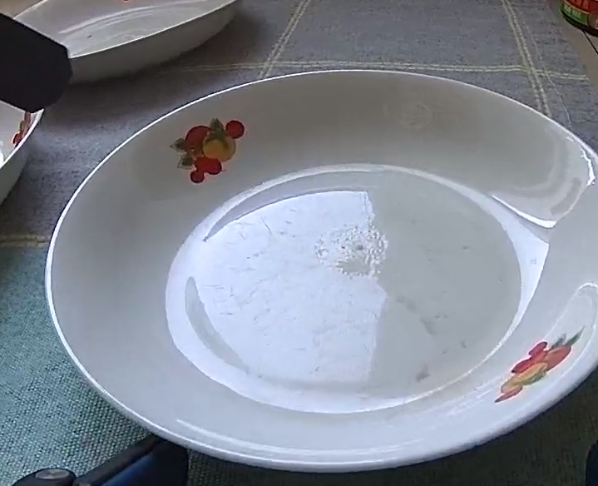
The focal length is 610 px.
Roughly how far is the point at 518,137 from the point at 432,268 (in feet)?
0.214

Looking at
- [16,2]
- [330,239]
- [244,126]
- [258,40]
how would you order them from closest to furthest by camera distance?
1. [330,239]
2. [244,126]
3. [258,40]
4. [16,2]

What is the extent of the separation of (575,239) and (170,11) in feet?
1.145

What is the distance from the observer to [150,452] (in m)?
0.117

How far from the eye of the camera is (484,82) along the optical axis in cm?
31.1

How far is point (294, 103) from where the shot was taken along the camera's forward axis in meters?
0.251

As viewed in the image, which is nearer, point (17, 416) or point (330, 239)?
point (17, 416)

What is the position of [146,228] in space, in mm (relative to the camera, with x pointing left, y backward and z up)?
(54, -215, 6)

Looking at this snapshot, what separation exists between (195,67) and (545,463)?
0.294 meters

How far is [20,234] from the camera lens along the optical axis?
247mm

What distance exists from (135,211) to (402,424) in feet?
0.398

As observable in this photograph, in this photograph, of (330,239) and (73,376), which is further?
(330,239)

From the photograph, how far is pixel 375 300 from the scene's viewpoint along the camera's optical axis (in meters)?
0.189

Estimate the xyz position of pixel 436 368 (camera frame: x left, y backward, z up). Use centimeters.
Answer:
(-3.8, -16.6, -3.5)

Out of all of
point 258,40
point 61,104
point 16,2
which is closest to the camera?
point 61,104

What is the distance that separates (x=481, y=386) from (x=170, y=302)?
10.0cm

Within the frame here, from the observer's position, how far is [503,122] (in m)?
0.224

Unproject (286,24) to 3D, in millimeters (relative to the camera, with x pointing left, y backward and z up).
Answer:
(11, -396, 145)

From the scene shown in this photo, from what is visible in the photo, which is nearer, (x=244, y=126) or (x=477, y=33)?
(x=244, y=126)

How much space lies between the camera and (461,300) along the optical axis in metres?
0.184

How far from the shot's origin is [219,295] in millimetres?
198

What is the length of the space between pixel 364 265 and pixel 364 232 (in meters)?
0.016

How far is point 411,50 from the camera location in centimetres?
34.7
